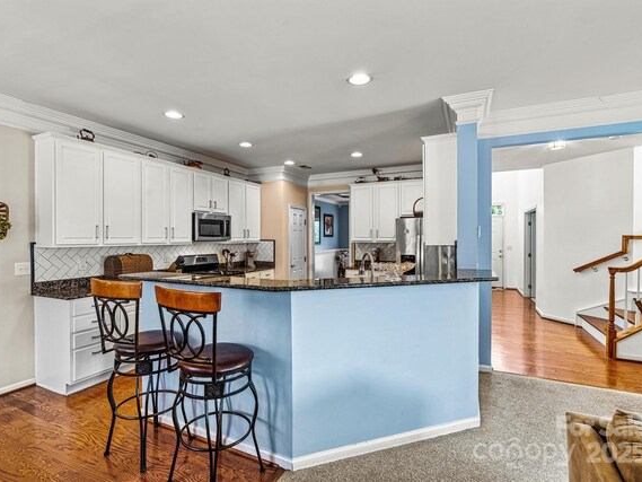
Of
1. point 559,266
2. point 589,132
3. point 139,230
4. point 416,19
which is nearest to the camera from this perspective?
point 416,19

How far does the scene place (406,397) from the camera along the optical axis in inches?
92.0

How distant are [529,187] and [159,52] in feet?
24.6

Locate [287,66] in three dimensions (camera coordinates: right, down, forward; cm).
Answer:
(-24, -121, 252)

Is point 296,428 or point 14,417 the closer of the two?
point 296,428

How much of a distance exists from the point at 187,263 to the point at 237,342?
2.86 meters

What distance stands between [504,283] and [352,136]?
6.43 meters

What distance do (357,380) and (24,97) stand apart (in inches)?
137

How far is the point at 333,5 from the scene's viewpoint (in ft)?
6.12

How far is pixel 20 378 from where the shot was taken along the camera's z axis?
10.4ft

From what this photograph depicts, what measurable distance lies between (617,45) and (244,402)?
3.21 m

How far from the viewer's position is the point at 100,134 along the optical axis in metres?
3.79

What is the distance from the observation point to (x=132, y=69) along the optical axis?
2529 millimetres

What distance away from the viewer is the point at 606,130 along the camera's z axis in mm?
3215

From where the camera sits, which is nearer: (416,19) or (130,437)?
(416,19)

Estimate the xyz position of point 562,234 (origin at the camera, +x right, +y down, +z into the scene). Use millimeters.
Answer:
(3759, -105, 5792)

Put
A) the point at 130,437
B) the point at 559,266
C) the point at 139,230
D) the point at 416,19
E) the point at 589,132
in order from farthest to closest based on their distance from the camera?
the point at 559,266 > the point at 139,230 > the point at 589,132 > the point at 130,437 > the point at 416,19

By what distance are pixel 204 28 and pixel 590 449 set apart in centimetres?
252

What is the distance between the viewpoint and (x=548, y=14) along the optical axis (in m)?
1.97

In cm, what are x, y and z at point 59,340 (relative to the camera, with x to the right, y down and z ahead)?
(-227, 86, 311)

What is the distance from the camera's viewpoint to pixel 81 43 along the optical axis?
2174 mm

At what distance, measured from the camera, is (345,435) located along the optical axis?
2.20 m

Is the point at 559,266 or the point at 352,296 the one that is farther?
the point at 559,266
